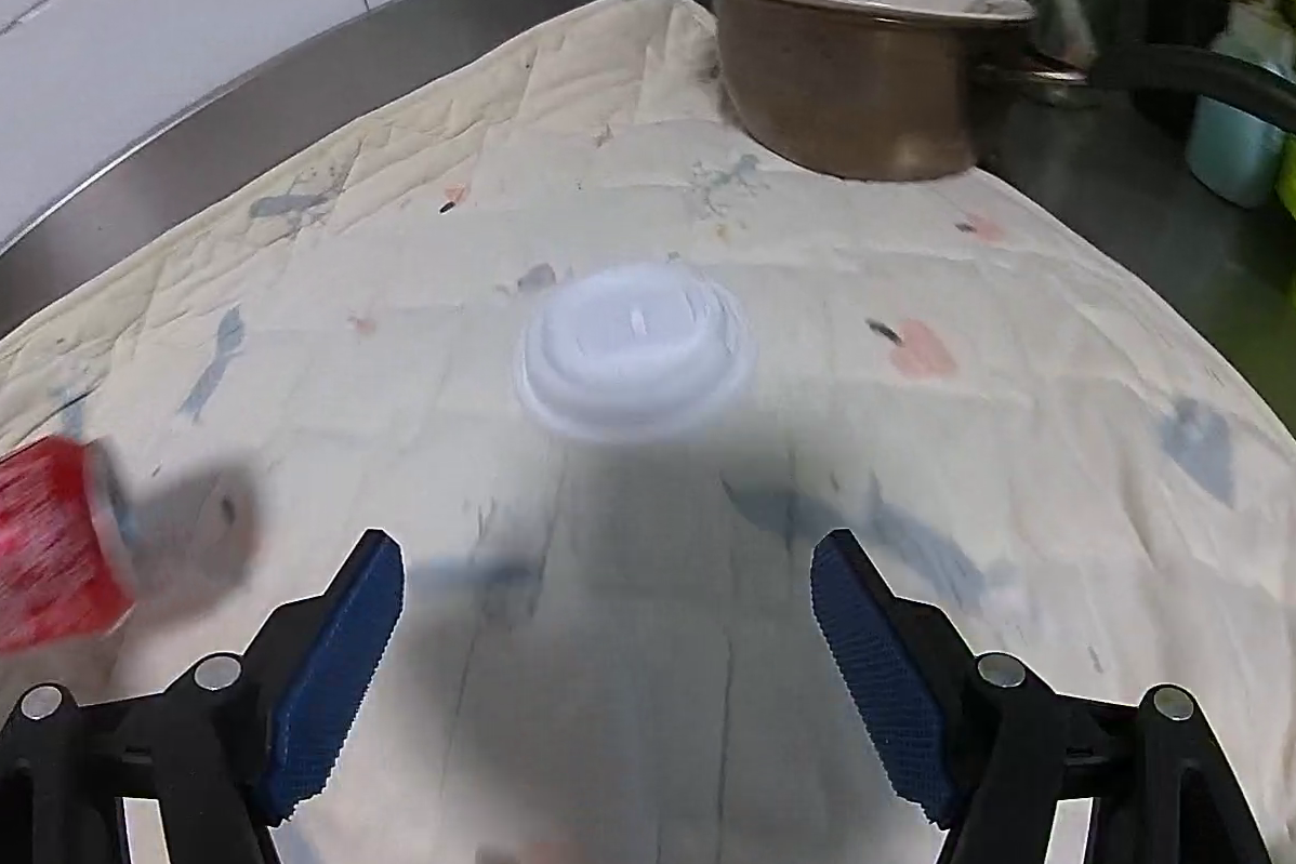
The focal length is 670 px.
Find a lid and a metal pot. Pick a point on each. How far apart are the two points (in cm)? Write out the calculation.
Lid: at (634, 349), depth ≈ 26.0 cm
Metal pot: at (862, 75), depth ≈ 27.4 cm
Gap in the image plane ≈ 17.0 cm
Depth gap = 27.4 − 26.0 = 1.4 cm
Total distance = √(gap in the image plane² + depth gap²) = √(17.0² + 1.4²) = 17.1 cm
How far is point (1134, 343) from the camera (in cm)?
20.6
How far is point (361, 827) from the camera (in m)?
0.149
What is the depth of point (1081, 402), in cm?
19.5
